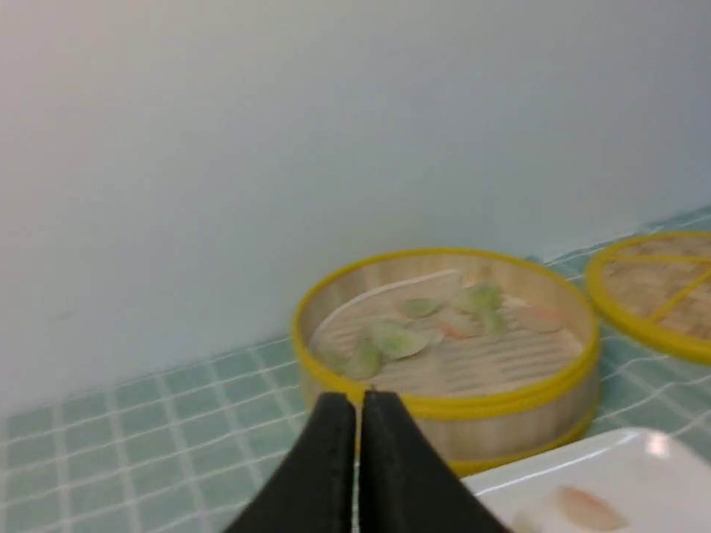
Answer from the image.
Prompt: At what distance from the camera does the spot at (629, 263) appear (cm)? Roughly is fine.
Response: 73 cm.

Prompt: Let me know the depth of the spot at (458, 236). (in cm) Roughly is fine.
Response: 74 cm.

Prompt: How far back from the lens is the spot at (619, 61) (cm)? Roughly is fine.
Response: 74 cm.

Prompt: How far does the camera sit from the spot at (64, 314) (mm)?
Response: 591 mm.

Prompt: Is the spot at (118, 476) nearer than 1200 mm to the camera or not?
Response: Yes.

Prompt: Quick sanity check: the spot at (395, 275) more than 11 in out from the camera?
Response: Yes.

